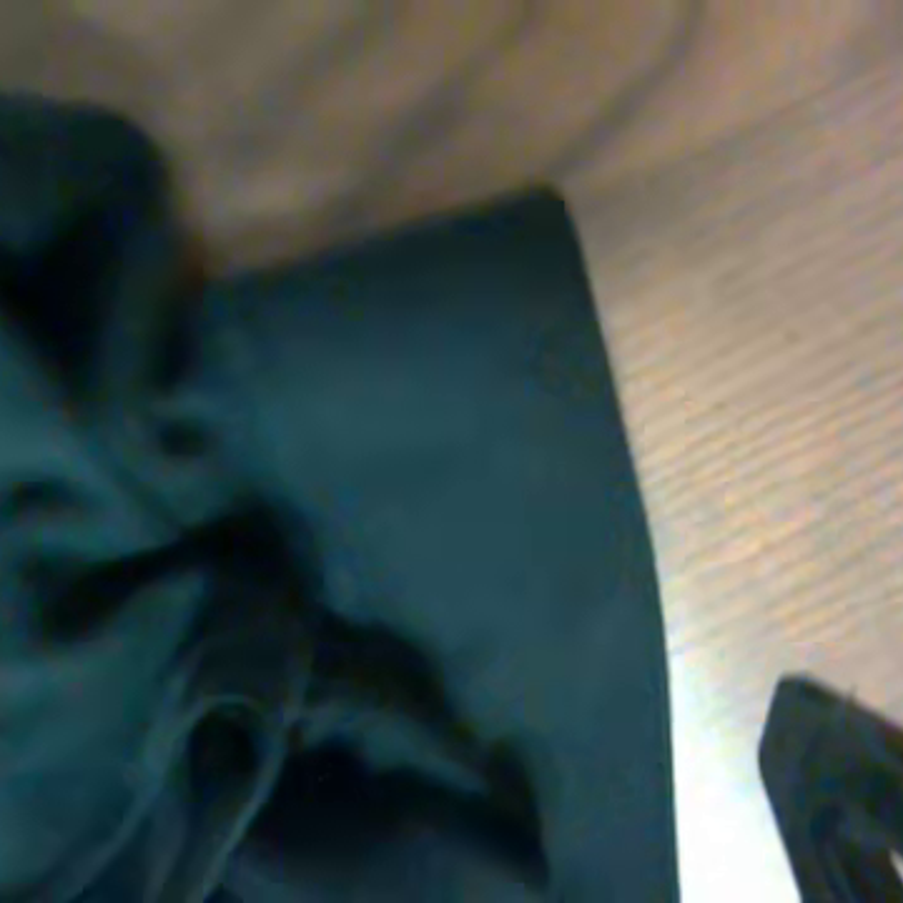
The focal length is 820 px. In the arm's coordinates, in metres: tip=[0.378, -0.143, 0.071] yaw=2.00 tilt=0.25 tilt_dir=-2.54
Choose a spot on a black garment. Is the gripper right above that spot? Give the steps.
Black garment: pixel (227, 515)
Going straight down, the gripper lands at: (372, 555)
Offset right in the image ≈ -0.031 m
Offset up in the image ≈ 0.007 m
Image right, in the arm's axes = (cos(yaw), sin(yaw)) = (cos(2.00), sin(2.00)) = (-0.416, 0.909)
Image up, in the arm's axes = (-sin(yaw), cos(yaw)) = (-0.909, -0.416)
Move = offset right * image right + offset up * image up = -0.031 * (-0.416, 0.909) + 0.007 * (-0.909, -0.416) = (0.007, -0.031) m
New position = tip + move = (0.378, -0.143) + (0.007, -0.031) = (0.385, -0.174) m
Length of the move = sqrt(0.007^2 + (-0.031)^2) = 0.032 m
Lined up (within 0.02 m)? 0.032 >= 0.02, so no
